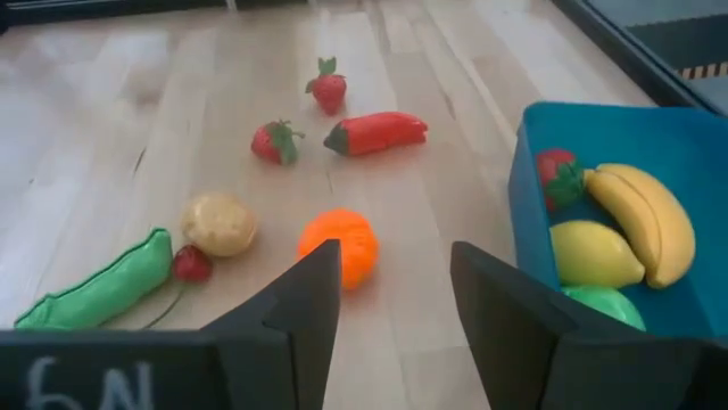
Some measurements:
**Question:** With the photo rotated by two full turns, is the green ball to the left or right of the tan potato?
**Answer:** right

**Question:** To give the green ball more sideways clearance from the tan potato, which way should the green ball be slid in the image, left or right?
**Answer:** right

**Question:** If this picture were projected onto a translucent screen, which side would the banana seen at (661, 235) be on for someone watching from behind it: left or right?
**Answer:** left

**Question:** Was the camera aimed too far right to have the banana centred?
**Answer:** no

**Question:** If this image loads line by line from the top down, which of the green ball or the banana appears on screen first?
**Answer:** the banana

